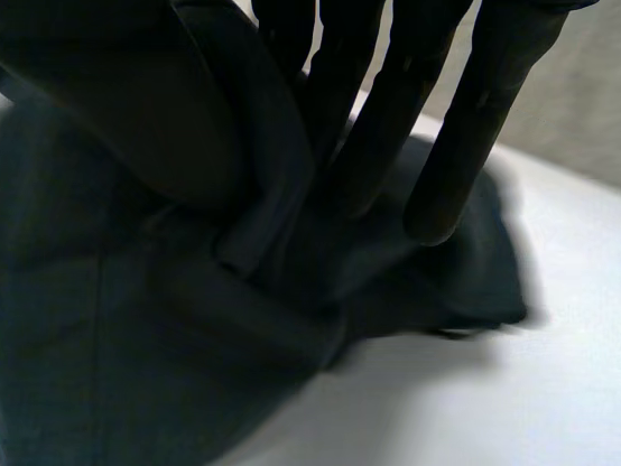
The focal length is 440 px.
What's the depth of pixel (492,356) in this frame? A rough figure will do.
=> Approximately 30 centimetres.
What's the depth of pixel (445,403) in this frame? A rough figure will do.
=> Approximately 27 centimetres.
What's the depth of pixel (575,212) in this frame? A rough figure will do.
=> Approximately 48 centimetres.
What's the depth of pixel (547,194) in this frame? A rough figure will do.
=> Approximately 51 centimetres.
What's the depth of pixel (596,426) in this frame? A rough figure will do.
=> Approximately 27 centimetres.
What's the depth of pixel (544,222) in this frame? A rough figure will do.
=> Approximately 44 centimetres.
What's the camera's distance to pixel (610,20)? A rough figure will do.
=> Estimated at 55 centimetres.
